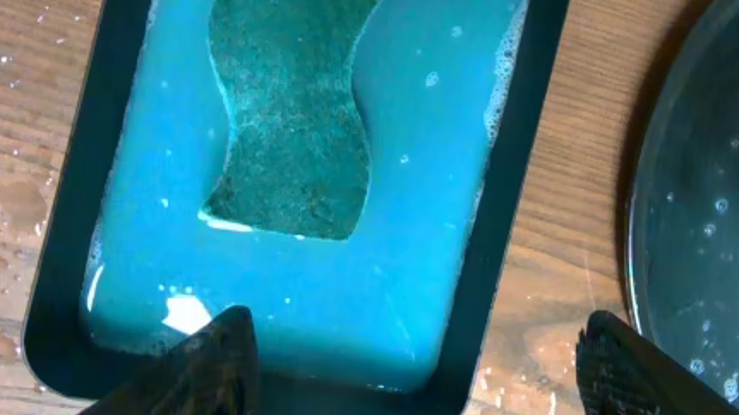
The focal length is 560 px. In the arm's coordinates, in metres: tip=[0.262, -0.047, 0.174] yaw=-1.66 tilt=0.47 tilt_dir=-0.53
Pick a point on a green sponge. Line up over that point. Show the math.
Green sponge: pixel (290, 12)
Where the gripper would land: (342, 203)
Error right in the image ≈ -0.023 m
Error up in the image ≈ 0.082 m
Image right, in the arm's axes = (cos(yaw), sin(yaw)) = (cos(-1.66), sin(-1.66)) = (-0.089, -0.996)
Image up, in the arm's axes = (-sin(yaw), cos(yaw)) = (0.996, -0.089)
Move = error right × image right + error up × image up = -0.023 × (-0.089, -0.996) + 0.082 × (0.996, -0.089) = (0.084, 0.016) m
Target = tip + move = (0.262, -0.047) + (0.084, 0.016) = (0.346, -0.031) m
Length of the move = √(0.084² + 0.016²) = 0.086 m
Already lined up (within 0.02 m)? 0.086 ≥ 0.02, so no
